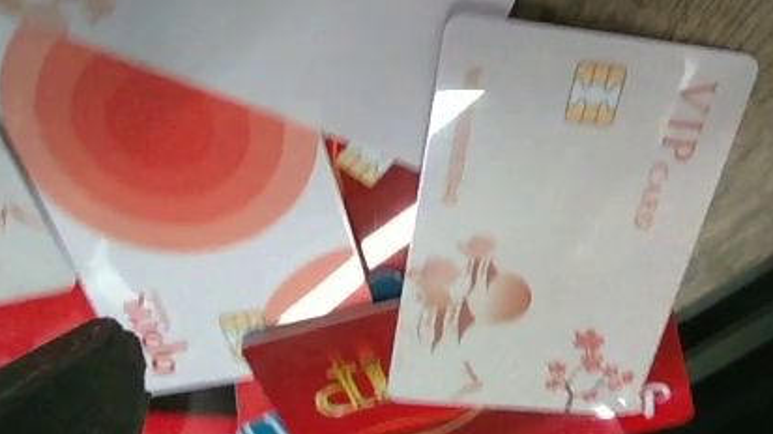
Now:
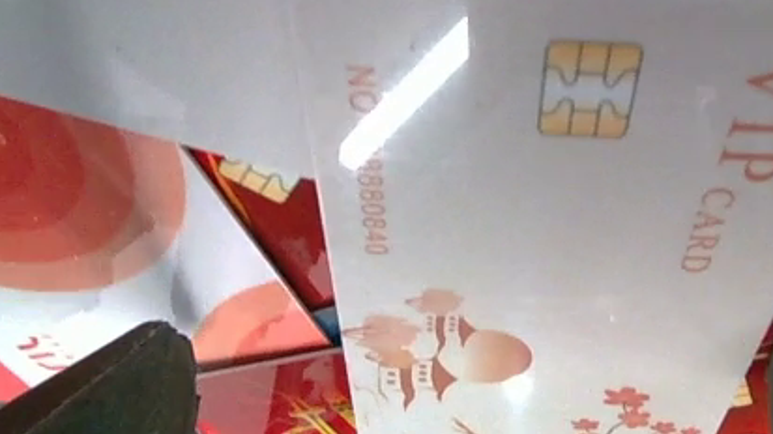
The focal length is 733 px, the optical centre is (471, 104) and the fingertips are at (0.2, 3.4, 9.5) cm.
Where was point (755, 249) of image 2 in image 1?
[677, 212]
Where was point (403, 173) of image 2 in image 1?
[481, 143]
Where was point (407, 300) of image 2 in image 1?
[458, 244]
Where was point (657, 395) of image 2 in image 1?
[609, 338]
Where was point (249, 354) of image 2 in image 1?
[308, 315]
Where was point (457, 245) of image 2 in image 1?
[498, 202]
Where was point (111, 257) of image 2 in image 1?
[233, 224]
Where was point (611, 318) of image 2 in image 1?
[587, 265]
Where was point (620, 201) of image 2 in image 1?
[605, 169]
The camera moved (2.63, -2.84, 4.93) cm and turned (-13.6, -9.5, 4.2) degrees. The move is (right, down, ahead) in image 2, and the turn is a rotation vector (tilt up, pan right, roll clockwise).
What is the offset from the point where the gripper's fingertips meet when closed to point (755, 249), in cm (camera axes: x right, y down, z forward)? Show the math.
Match in image 1: (677, 212)
Lens distortion: small
With the camera's turn undone = (677, 212) rotated by (13.6, 9.5, -4.2) degrees = (816, 17)
Parallax in y = 17 − 249 = -232 px
Pixels from centre = 17 − 104 = -87 px
Depth = (focal length × move down − pixels from centre × move ahead) / parallax = (733 × (-2.84) − (-87) × 4.93) / (-232) = (-2081.72 − (-428.91)) / (-232) = -1652.81 / (-232) = 7.1 cm
Right of the camera = (x − centre x) × depth / focal length = (755 − 471) × 7.1 / 733 = 2.8 cm
Down from the camera = (y − centre y) × depth / focal length = (249 − 104) × 7.1 / 733 = 1.4 cm
Offset = (right, down, depth) − fingertips = (2.8, 1.4, 7.1) − (0.2, 3.4, 9.5) = (2.6, -2.0, -2.4) cm
Would the fingertips close on that exact spot? no
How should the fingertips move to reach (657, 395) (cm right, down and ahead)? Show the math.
Match in image 1: (609, 338)
Lens distortion: small
With the camera's turn undone = (609, 338) rotated by (13.6, 9.5, -4.2) degrees = (742, 148)
Parallax in y = 148 − 395 = -247 px
Pixels from centre = 148 − 104 = 44 px
Depth = (focal length × move down − pixels from centre × move ahead) / parallax = (733 × (-2.84) − 44 × 4.93) / (-247) = (-2081.72 − 216.92) / (-247) = -2298.64 / (-247) = 9.3 cm
Right of the camera = (x − centre x) × depth / focal length = (657 − 471) × 9.3 / 733 = 2.4 cm
Down from the camera = (y − centre y) × depth / focal length = (395 − 104) × 9.3 / 733 = 3.7 cm
Offset = (right, down, depth) − fingertips = (2.4, 3.7, 9.3) − (0.2, 3.4, 9.5) = (2.2, 0.3, -0.2) cm
Would the fingertips close on that exact spot? maybe
